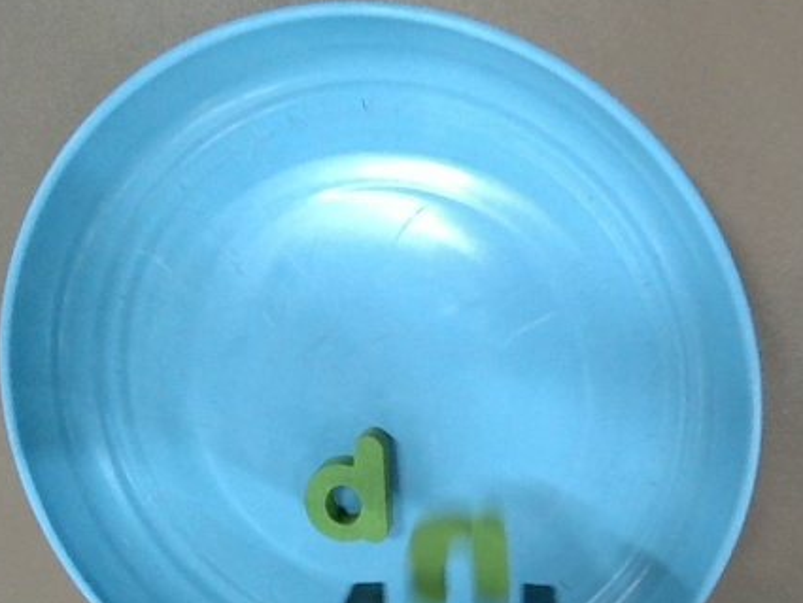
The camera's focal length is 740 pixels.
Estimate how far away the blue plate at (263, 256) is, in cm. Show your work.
Actual size ≈ 19.5 cm
Edge pixels: (13, 249), (748, 500)
Apparent size = √((748 - 13)² + (500 - 249)²) = 777 px
Depth = focal length × actual size / apparent size = 740 × 19.5 / 777 = 18.6 cm
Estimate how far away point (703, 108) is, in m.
0.19
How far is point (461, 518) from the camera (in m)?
0.21
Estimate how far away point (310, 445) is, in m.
0.21
